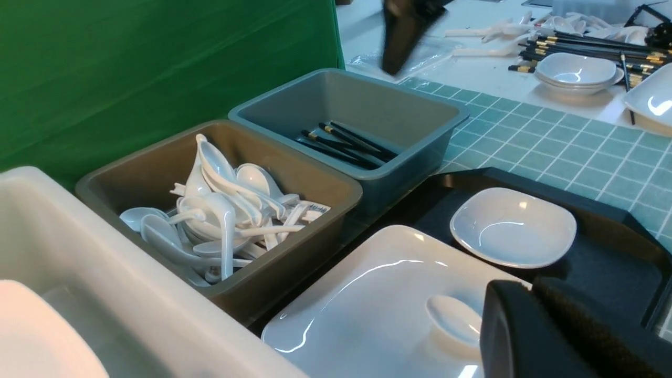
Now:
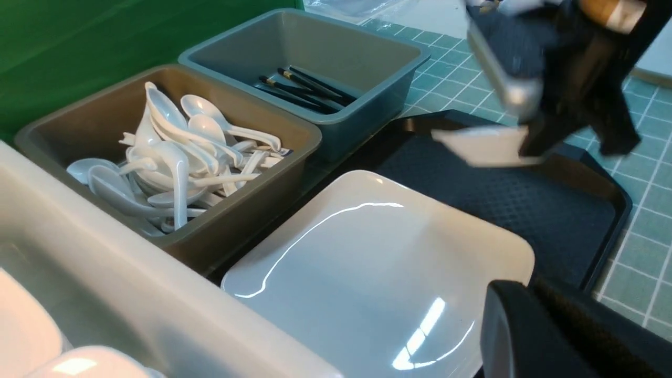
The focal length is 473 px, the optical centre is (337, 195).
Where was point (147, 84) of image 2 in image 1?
[198, 136]
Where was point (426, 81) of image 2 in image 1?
[464, 137]
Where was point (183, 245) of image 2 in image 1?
[228, 296]
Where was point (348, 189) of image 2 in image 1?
[387, 244]
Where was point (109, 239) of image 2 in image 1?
[163, 289]
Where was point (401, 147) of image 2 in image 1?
[439, 203]
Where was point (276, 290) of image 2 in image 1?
[314, 345]
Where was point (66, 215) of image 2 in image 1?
[124, 264]
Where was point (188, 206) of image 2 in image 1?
[233, 256]
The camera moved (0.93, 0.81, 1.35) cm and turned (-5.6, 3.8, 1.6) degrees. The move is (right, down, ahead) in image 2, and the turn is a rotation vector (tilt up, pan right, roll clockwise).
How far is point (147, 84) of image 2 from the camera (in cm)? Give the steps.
Match in image 1: (198, 136)
Lens distortion: small
Corrected for the turn = (198, 136) rotated by (5.6, -3.8, -1.6) degrees = (158, 91)
Disparity in x = 158 - 147 = 11 px
Pixels from centre = 158 - 337 = -179 px
Depth = (focal length × move right - pixels from centre × move ahead) / disparity = (473 × 0.93 - (-179) × 1.35) / 11 = (439.89 - (-241.65)) / 11 = 681.54 / 11 = 62.0 cm
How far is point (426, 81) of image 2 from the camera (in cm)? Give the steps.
Match in image 1: (464, 137)
Lens distortion: small
Corrected for the turn = (464, 137) rotated by (5.6, -3.8, -1.6) degrees = (430, 87)
Disparity in y = 87 - 81 = 6 px, too small to triangulate
Depth ≈ 76.8 cm
